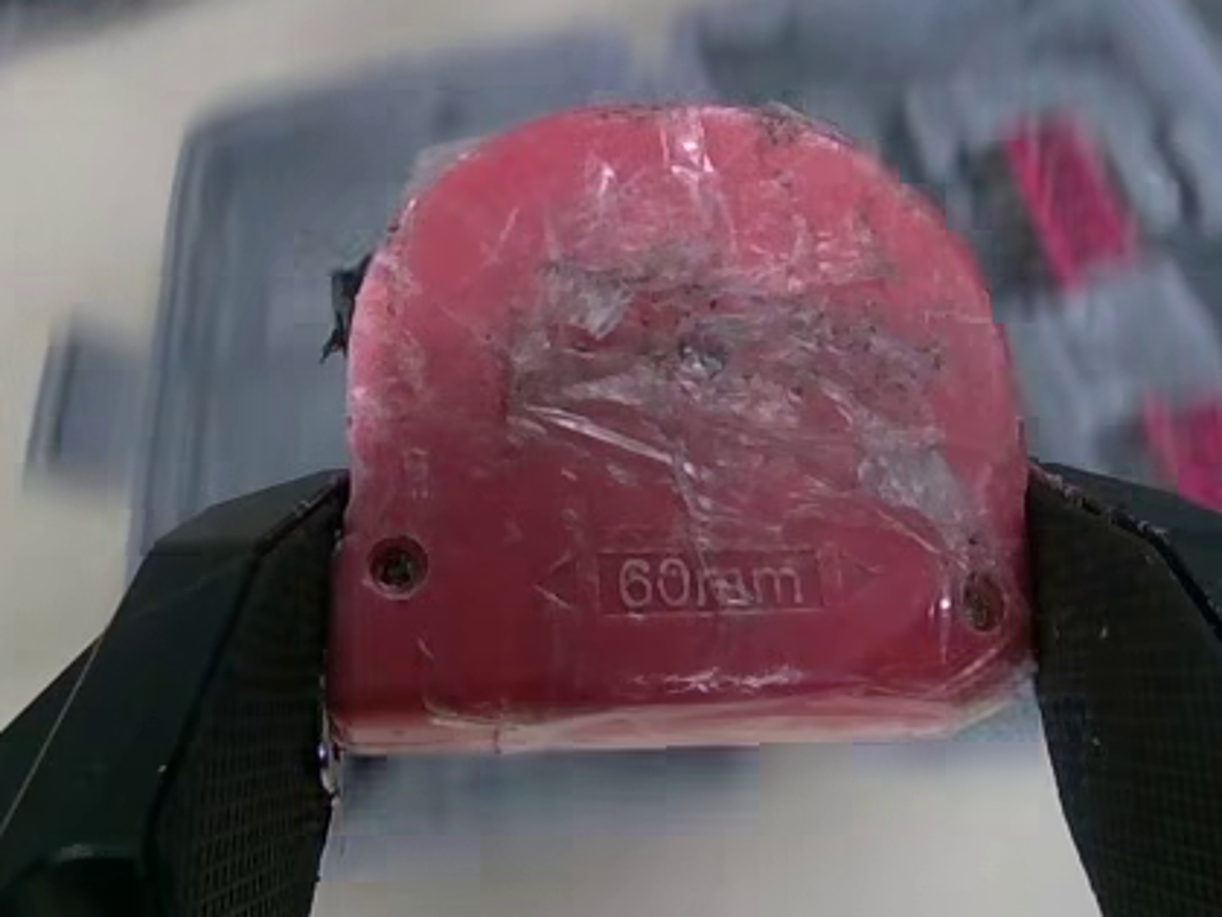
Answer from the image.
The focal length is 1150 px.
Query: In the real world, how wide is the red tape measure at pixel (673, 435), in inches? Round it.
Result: Approximately 2 in.
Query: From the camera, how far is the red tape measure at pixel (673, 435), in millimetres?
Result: Approximately 94 mm.
